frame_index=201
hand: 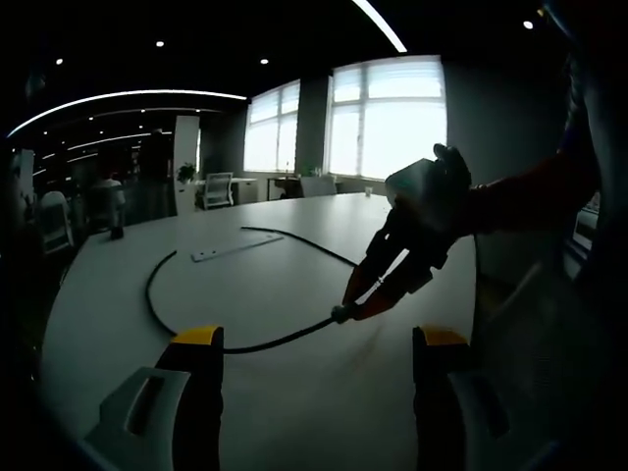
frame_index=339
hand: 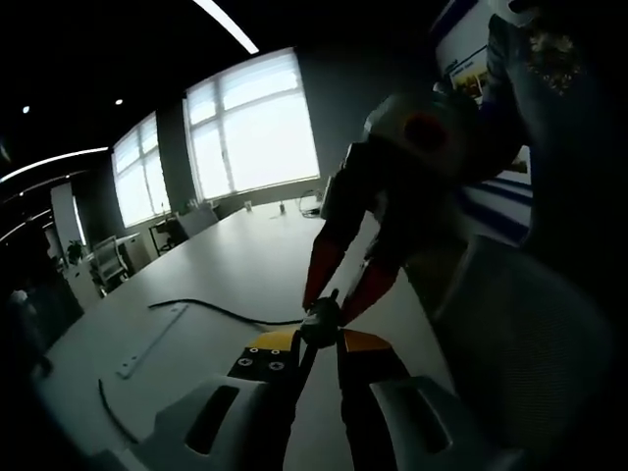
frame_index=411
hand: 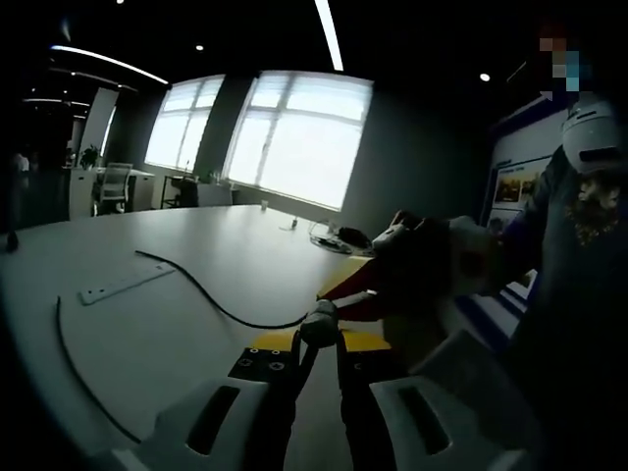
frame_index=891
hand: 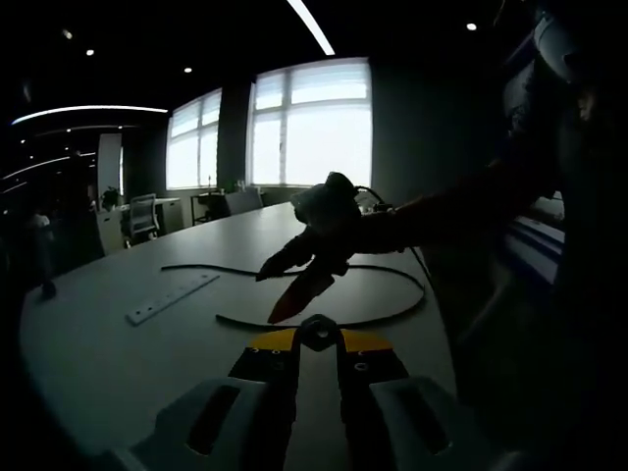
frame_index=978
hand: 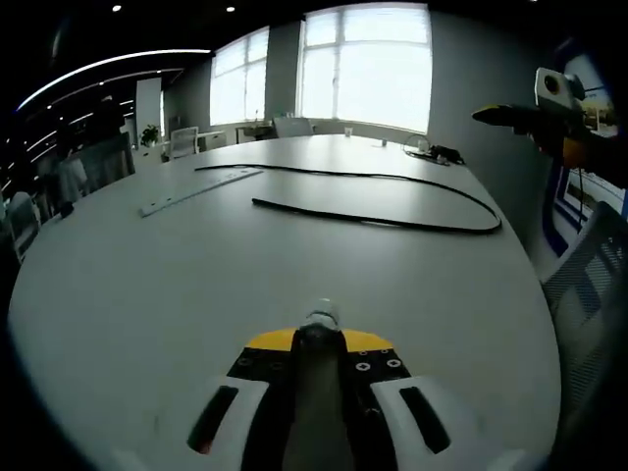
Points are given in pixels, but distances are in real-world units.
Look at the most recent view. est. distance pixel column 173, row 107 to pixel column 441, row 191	25 feet
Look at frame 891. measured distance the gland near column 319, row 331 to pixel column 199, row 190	14 feet
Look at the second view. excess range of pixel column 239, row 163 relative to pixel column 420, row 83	3 feet
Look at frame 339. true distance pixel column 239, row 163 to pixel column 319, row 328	9 feet
